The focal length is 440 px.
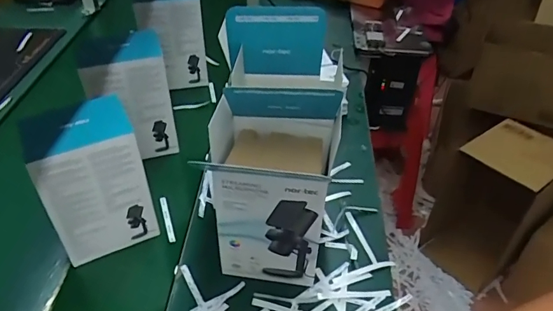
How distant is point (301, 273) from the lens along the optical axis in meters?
0.68

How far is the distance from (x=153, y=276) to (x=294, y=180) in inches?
14.57

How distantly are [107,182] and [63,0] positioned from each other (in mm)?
1075

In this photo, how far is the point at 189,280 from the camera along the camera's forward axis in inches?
27.49

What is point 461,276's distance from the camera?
5.352 ft

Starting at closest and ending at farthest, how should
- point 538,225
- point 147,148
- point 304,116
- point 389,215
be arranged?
point 304,116 < point 147,148 < point 538,225 < point 389,215

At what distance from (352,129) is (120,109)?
51.1 cm

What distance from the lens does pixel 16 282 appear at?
0.71 metres

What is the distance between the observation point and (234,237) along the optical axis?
644mm

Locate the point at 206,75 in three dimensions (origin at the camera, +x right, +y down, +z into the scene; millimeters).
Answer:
(-178, -203, 1127)

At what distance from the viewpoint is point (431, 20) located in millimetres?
1481

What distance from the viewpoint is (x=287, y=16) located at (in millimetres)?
645

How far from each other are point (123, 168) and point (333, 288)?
0.37 metres

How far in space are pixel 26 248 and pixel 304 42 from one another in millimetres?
557

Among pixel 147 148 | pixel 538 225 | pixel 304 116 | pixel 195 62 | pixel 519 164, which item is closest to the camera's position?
pixel 304 116

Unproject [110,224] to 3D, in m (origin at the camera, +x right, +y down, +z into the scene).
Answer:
(-0.267, 0.111, 0.705)

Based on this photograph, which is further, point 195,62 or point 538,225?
point 538,225

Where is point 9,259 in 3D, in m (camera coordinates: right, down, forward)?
(-0.434, 0.169, 0.709)

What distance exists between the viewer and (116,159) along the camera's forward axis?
0.65 m

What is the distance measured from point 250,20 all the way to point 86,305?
53.2 centimetres

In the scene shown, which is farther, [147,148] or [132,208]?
[147,148]

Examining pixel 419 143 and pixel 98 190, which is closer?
pixel 98 190

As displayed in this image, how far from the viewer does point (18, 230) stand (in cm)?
71.6
